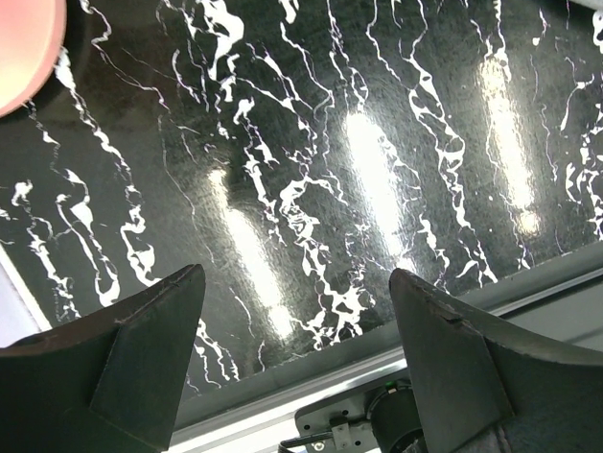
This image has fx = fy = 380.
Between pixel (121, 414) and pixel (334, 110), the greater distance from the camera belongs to pixel (334, 110).
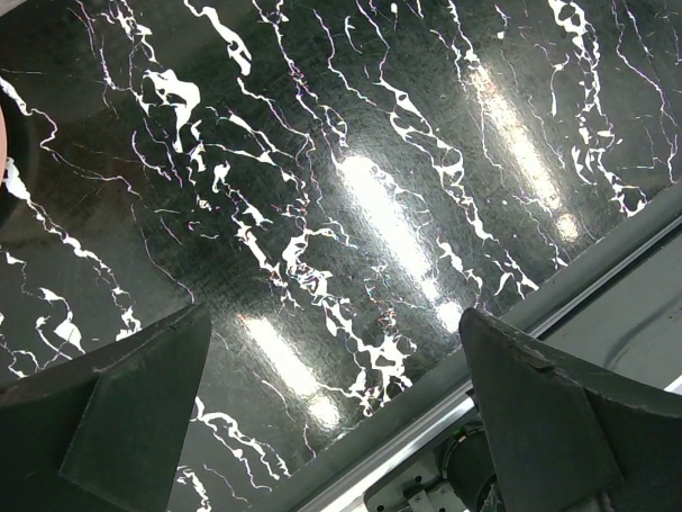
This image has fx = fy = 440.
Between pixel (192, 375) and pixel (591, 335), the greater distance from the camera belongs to pixel (591, 335).
